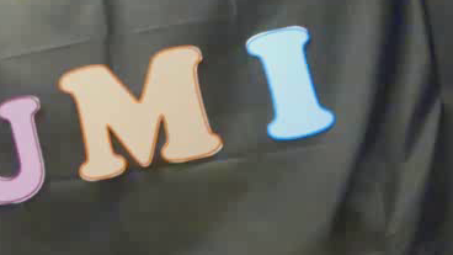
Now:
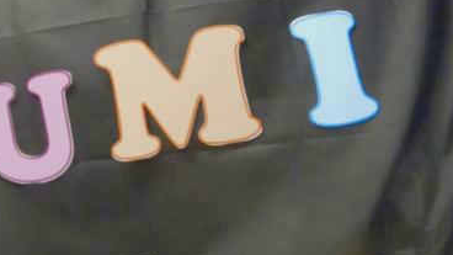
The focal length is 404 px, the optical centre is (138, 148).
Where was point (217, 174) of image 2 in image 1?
[180, 189]
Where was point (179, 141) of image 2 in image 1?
[143, 159]
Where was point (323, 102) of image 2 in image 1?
[280, 116]
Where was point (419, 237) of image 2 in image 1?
[381, 241]
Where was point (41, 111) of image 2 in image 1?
[12, 135]
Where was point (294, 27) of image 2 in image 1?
[251, 45]
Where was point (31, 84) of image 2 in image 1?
[1, 109]
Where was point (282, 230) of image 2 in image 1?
[244, 240]
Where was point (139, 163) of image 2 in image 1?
[106, 181]
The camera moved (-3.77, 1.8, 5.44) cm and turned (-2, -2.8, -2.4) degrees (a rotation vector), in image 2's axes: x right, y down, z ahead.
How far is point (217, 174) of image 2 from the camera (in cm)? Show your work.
In image 1: (180, 189)
Lens distortion: too large to triangulate
Depth ≈ 96.1 cm
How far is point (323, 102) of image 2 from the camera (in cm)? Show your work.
In image 1: (280, 116)
Lens distortion: too large to triangulate
Depth ≈ 90.1 cm
